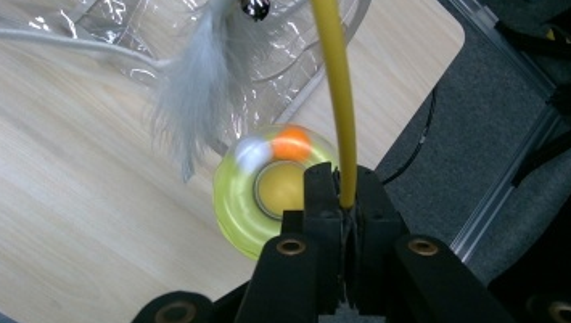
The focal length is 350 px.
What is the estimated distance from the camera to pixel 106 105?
0.39 m

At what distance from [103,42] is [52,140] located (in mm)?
116

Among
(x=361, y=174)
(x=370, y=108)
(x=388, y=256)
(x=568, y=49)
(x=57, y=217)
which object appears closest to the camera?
(x=388, y=256)

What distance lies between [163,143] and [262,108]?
0.386 feet

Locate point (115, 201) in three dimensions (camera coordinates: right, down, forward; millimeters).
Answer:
(-182, 44, 384)

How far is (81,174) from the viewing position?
0.38m

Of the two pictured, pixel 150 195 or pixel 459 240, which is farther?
pixel 459 240

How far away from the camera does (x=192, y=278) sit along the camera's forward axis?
1.296 ft

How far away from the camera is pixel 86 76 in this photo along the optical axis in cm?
38.4

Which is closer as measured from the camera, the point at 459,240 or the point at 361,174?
the point at 361,174

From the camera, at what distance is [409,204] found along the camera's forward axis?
1.12 metres

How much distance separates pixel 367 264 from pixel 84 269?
387 millimetres

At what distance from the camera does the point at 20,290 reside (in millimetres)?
366

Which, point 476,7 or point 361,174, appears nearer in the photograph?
point 361,174

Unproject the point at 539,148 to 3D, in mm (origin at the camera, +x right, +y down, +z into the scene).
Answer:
(886, -45, 1161)

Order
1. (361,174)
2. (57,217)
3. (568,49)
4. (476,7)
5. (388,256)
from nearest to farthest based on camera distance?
(388,256) → (361,174) → (57,217) → (568,49) → (476,7)

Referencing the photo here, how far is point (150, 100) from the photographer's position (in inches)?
15.52

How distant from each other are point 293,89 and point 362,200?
1.124 ft

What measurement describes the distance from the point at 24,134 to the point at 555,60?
5.124ft

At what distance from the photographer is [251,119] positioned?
0.41 meters

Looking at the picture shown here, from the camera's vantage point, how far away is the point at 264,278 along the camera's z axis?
63 millimetres

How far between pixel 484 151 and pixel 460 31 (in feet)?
2.79

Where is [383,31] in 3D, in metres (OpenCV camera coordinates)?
(0.127, -0.167, 0.445)
